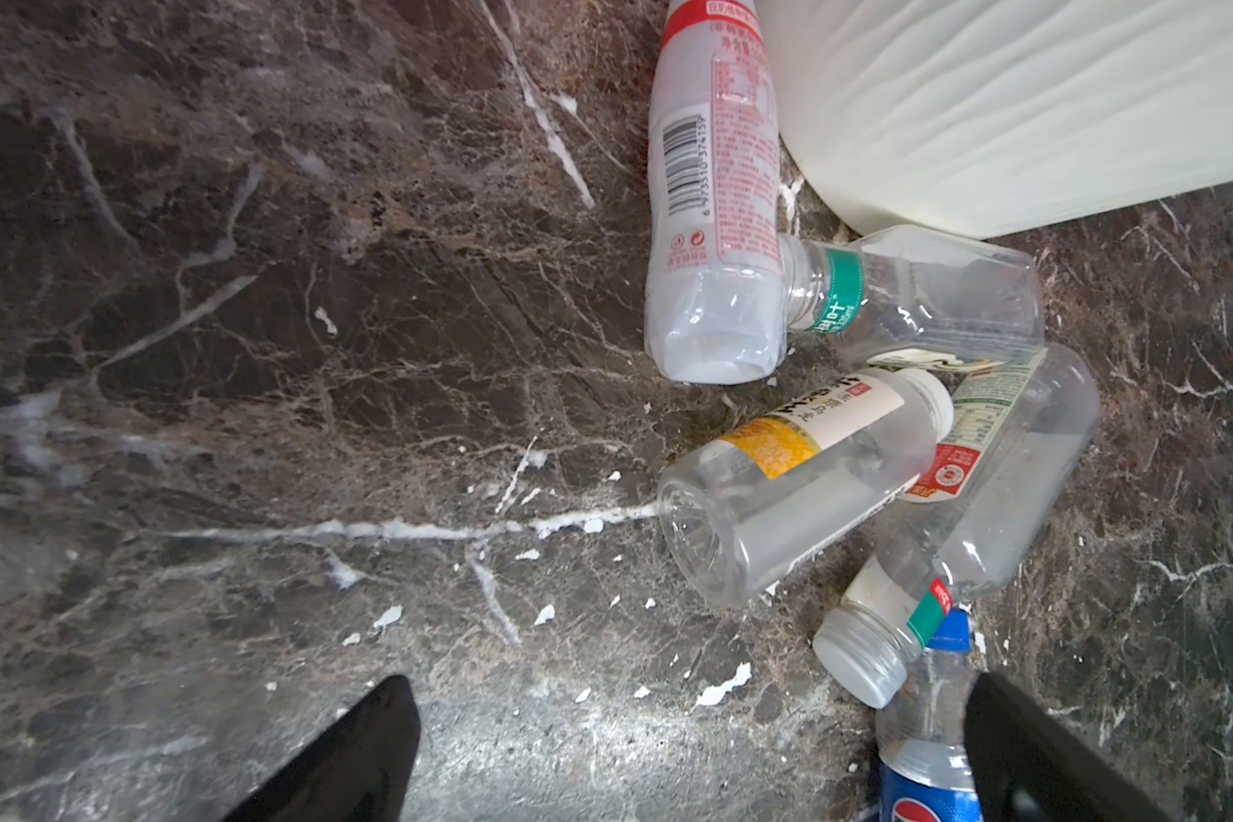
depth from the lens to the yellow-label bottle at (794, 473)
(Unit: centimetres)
around 21.2 centimetres
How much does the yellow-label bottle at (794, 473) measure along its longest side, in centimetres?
around 14.9 centimetres
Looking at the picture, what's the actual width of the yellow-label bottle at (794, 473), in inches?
around 2.2 inches
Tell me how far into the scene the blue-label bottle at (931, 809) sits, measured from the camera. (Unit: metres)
around 0.255 metres
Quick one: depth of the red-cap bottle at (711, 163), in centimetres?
around 20.6 centimetres
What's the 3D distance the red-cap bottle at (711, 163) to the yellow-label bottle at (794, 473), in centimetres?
around 11.3 centimetres
